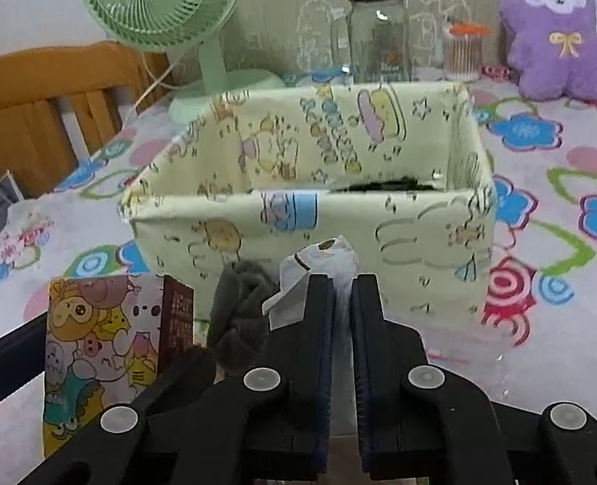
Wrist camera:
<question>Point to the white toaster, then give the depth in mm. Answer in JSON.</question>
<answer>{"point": null, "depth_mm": null}</answer>
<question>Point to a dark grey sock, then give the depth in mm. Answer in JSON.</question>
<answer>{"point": [240, 311], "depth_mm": 211}</answer>
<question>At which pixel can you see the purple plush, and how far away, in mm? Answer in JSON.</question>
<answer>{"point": [557, 31], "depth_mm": 438}</answer>
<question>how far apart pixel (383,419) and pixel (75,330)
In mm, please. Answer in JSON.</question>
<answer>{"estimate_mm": 106}</answer>
